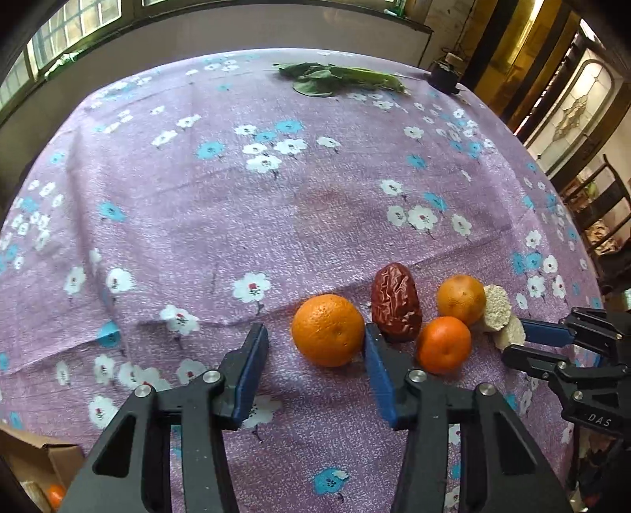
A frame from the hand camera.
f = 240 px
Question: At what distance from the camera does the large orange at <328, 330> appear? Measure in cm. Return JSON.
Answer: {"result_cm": 10.2}

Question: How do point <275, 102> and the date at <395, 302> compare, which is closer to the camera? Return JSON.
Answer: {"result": "date at <395, 302>"}

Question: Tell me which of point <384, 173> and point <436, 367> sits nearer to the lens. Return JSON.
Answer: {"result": "point <436, 367>"}

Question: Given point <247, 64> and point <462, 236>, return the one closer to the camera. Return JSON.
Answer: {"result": "point <462, 236>"}

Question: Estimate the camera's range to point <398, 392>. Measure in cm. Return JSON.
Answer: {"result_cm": 6.9}

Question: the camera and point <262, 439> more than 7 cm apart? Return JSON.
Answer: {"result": true}

